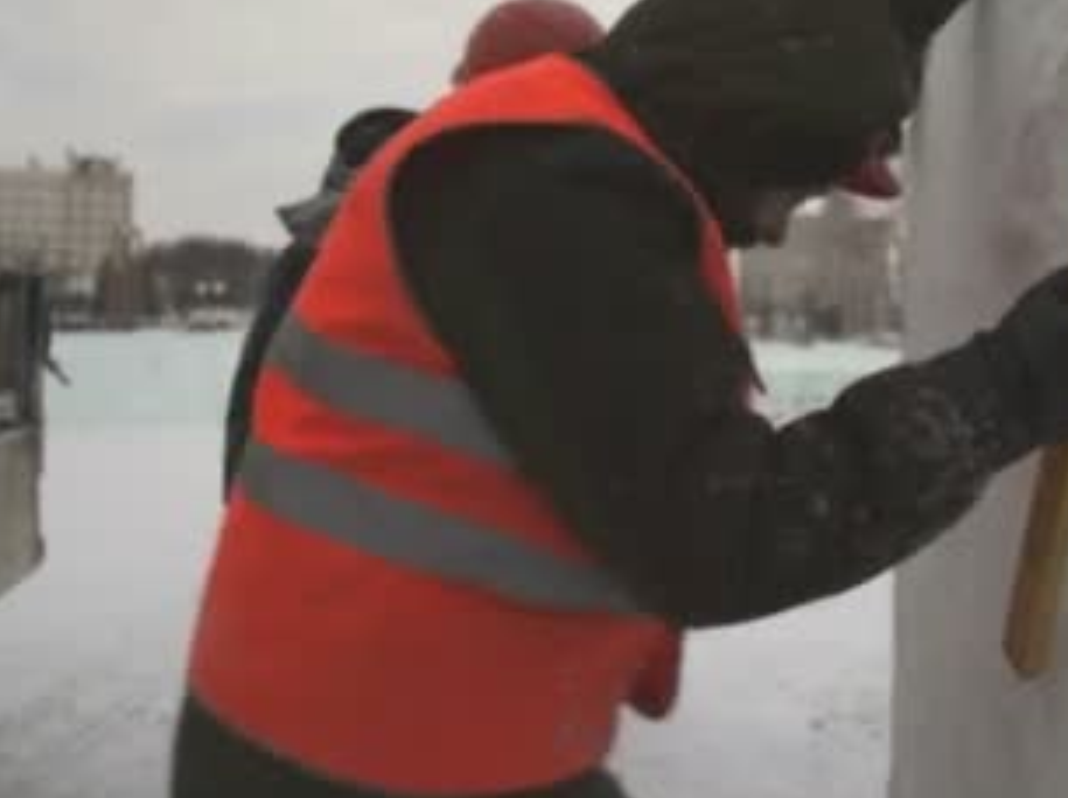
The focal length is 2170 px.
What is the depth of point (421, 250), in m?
1.599
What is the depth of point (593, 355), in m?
1.502
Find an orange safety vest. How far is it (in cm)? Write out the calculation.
Pixel: (421, 526)
Edges: (407, 792), (442, 99)
Span in the image = sqrt((442 - 407)^2 + (792 - 99)^2) = 694 px
Physical span: about 52.0 cm
Depth = focal length * physical span / span in the image = 2170 * 52.0 / 694 = 162.6 cm
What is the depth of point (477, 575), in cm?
160.3
